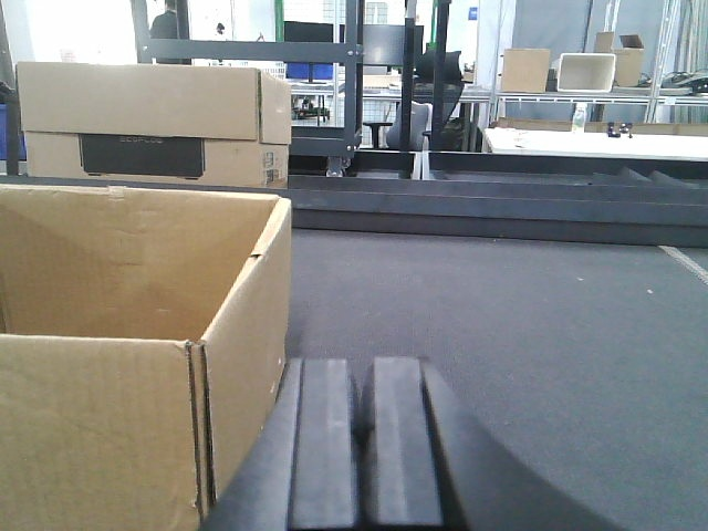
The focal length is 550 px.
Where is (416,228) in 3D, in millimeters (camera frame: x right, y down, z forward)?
(116, -35, 1030)

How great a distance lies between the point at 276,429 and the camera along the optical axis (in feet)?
0.28

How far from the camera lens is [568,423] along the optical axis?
52.0 centimetres

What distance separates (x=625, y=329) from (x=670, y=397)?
0.478 ft

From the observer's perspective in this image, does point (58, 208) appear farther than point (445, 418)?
Yes

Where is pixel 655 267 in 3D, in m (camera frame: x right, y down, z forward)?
(0.479, 0.032, 0.883)

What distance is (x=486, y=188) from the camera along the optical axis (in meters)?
1.20

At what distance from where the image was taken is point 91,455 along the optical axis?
11.19 inches

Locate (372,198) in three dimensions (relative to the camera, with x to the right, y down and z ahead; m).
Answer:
(0.032, -0.090, 1.011)

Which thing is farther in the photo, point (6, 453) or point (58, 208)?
point (58, 208)

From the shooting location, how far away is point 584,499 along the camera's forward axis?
0.43m

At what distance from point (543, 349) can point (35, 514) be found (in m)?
0.53

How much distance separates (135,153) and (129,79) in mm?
144

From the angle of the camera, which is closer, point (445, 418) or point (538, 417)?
point (445, 418)

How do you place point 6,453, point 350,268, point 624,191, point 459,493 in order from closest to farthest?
point 459,493
point 6,453
point 350,268
point 624,191

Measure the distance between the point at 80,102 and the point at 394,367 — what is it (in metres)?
1.16

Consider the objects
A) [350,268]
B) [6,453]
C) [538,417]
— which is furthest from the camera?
[350,268]

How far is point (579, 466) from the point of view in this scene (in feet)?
1.53

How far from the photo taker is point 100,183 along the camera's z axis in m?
1.11

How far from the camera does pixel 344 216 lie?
3.397 ft

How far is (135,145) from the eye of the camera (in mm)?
1109

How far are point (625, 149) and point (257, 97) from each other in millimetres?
1623

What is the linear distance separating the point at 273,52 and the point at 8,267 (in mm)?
1221
